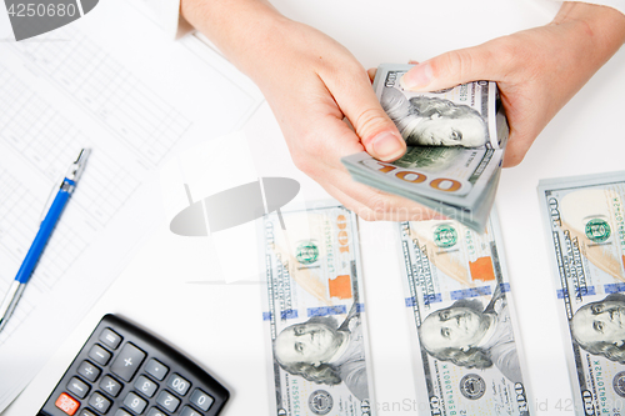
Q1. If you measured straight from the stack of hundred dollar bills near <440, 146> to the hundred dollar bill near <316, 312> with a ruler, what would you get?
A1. My estimate is 5.6 inches.

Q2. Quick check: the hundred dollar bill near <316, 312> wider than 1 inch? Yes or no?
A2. yes

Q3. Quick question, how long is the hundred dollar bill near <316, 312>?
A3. I'd guess 5.6 inches.

